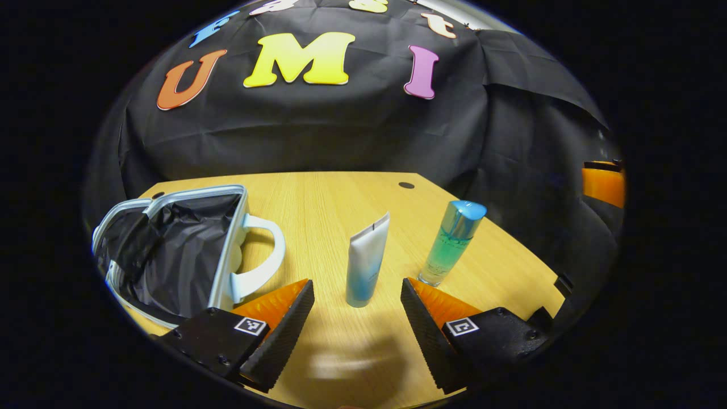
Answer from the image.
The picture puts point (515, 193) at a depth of 0.679 m.
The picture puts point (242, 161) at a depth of 0.487 m.
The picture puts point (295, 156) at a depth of 0.549 m.
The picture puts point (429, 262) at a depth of 0.202 m.
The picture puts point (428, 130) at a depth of 0.637 m.
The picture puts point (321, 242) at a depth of 0.296 m.
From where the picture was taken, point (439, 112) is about 0.601 m away.
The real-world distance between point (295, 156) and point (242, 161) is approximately 0.186 m.
